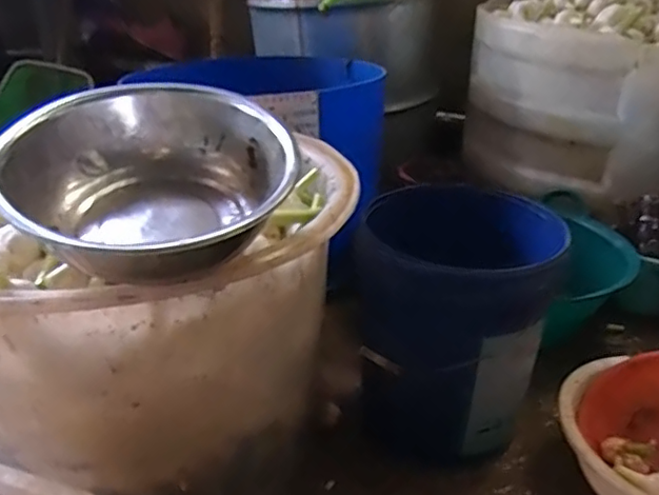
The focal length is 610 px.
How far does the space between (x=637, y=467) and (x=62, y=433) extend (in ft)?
2.603

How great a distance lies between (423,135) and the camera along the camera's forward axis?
1.851 meters

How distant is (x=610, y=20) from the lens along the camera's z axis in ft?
4.471

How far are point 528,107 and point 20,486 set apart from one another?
132.7 cm

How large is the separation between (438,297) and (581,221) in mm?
682

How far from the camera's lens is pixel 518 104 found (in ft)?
4.992

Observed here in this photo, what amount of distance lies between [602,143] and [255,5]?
102.6cm

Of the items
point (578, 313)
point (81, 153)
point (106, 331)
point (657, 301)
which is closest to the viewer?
point (106, 331)

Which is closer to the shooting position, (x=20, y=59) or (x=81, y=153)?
(x=81, y=153)

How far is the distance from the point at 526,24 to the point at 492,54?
0.442 feet

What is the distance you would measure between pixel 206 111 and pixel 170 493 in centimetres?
49.5

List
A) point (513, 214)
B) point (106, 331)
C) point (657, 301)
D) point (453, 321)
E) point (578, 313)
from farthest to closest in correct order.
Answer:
point (657, 301) → point (578, 313) → point (513, 214) → point (453, 321) → point (106, 331)

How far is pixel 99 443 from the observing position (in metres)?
0.733

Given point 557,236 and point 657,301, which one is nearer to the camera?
point 557,236

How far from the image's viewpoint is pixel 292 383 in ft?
2.722

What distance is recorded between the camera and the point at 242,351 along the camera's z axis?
2.415ft

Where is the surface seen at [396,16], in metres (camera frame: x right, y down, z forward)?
(0.181, -0.626, 1.660)

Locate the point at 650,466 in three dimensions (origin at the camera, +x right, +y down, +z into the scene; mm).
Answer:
(478, 326, 914)

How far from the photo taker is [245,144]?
28.60 inches

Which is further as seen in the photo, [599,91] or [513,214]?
[599,91]

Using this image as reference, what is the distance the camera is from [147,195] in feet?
2.429

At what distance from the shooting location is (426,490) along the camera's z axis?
3.000 feet

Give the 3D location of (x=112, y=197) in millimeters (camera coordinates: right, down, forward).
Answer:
(-259, -60, 731)
